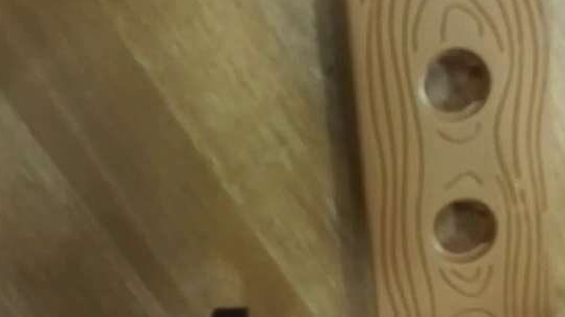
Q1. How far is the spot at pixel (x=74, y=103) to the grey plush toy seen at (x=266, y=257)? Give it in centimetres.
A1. No grey plush toy in view

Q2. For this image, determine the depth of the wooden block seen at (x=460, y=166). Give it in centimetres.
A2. 14.8

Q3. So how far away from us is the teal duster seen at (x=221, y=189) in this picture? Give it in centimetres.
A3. No teal duster in this image

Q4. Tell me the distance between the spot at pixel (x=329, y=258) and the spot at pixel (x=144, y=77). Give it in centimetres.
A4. 5.4

